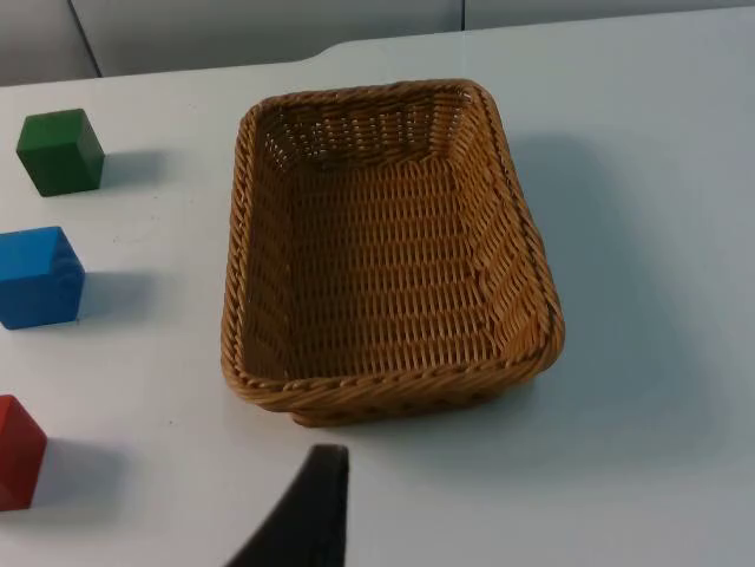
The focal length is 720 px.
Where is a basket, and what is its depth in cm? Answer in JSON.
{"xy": [389, 384], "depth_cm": 39.5}
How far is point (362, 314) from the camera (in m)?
0.505
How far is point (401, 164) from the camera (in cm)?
60.8
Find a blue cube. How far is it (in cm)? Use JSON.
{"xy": [38, 277], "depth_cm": 49.1}
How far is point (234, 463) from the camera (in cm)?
44.3
